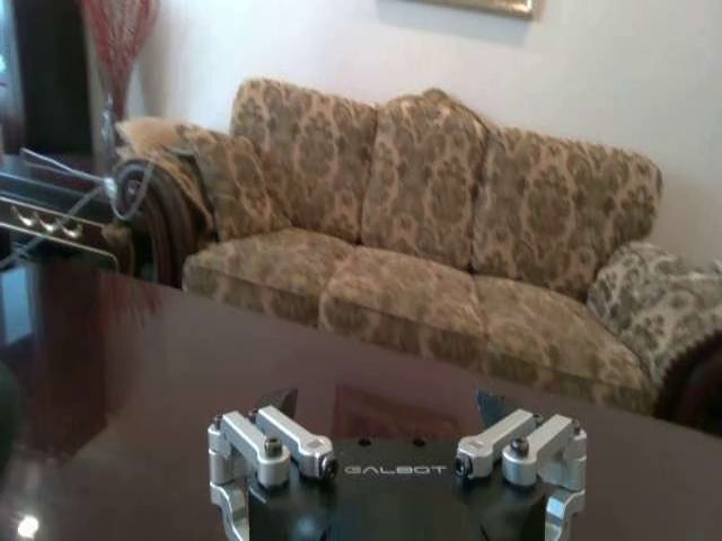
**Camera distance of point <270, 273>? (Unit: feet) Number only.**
4.3

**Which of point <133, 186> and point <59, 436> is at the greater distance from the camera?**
point <133, 186>

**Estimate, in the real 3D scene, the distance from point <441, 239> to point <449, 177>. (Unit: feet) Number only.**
0.7

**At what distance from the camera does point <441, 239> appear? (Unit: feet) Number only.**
5.7

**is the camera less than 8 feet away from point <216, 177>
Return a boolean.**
True

